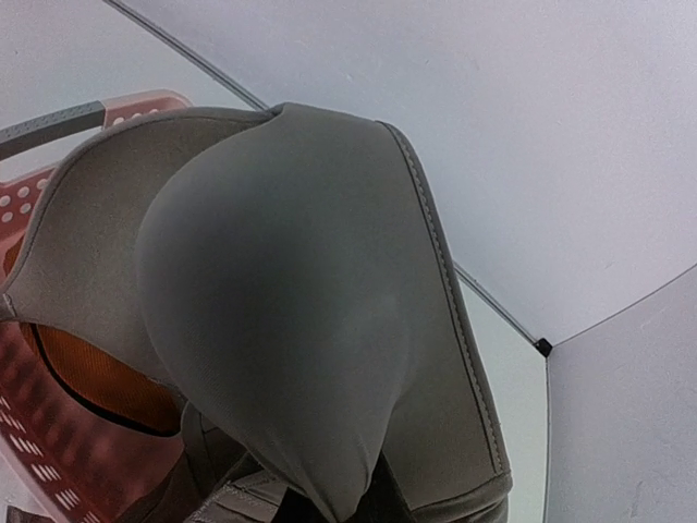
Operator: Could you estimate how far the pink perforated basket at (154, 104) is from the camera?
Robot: roughly 22 cm
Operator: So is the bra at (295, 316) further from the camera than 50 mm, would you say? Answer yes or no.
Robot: yes
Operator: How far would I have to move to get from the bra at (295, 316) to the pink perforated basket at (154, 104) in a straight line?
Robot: roughly 22 cm
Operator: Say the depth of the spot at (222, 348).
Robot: roughly 8 cm
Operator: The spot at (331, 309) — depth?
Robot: roughly 9 cm
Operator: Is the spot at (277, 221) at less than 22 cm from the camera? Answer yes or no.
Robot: yes
